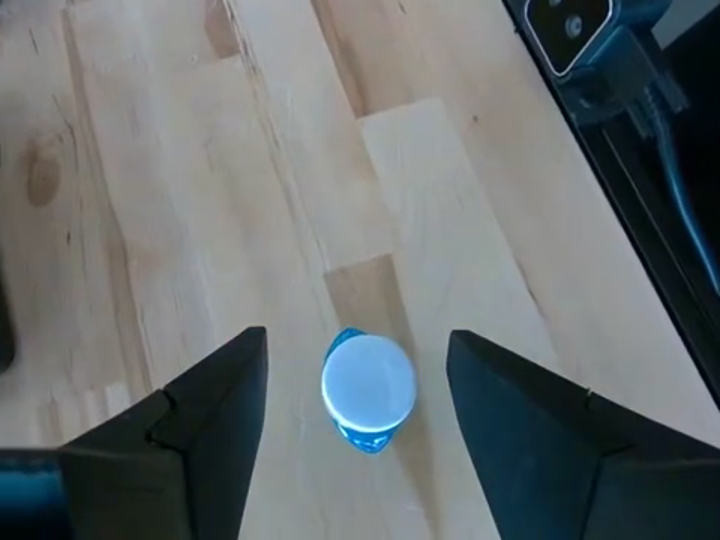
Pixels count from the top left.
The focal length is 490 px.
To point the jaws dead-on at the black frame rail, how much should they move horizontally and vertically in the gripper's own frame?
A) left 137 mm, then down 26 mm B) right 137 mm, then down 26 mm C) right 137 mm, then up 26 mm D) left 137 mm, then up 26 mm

C) right 137 mm, then up 26 mm

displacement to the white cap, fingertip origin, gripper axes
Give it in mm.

right 4 mm, then down 8 mm, then forward 1 mm

